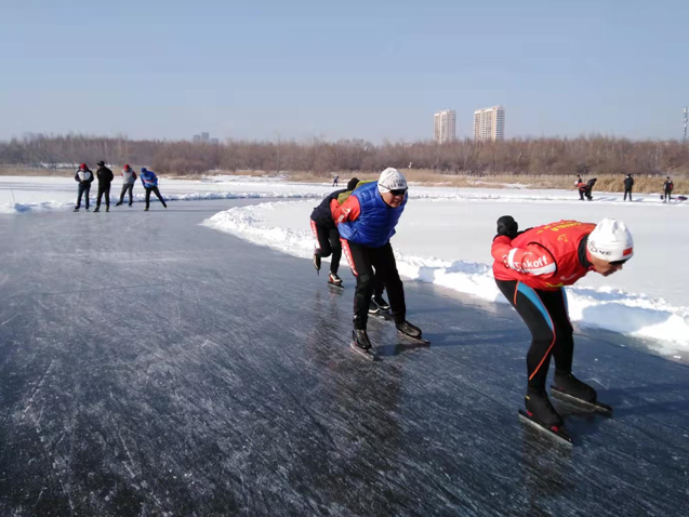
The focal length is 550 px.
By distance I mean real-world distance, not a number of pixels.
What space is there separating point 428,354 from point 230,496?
8.25ft

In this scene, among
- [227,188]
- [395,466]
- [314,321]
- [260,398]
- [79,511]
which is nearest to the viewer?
[79,511]

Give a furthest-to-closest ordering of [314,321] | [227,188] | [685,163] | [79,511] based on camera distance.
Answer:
[685,163], [227,188], [314,321], [79,511]

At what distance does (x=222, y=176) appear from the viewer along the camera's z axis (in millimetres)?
66367

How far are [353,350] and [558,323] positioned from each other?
5.94 ft

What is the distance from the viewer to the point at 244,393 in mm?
3744

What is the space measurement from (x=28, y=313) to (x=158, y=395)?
2.89m

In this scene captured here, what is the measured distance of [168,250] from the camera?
10.2m

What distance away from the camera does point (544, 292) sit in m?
3.42

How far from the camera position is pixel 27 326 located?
17.1 feet

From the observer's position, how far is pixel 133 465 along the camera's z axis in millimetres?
2781

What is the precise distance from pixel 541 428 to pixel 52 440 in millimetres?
2776

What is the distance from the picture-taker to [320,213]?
726 cm

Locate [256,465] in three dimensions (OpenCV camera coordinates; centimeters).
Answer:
(-45, 106, 281)

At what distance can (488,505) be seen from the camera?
253cm

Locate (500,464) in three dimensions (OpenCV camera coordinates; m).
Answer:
(0.81, 1.07, 2.89)

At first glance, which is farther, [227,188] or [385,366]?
[227,188]

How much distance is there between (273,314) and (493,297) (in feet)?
8.86

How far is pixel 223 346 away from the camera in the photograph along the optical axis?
4761 millimetres

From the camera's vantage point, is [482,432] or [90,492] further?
[482,432]

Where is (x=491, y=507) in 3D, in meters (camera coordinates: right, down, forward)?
(0.66, 1.12, 2.52)

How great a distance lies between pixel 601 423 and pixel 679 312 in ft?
10.6

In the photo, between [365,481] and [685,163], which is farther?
[685,163]
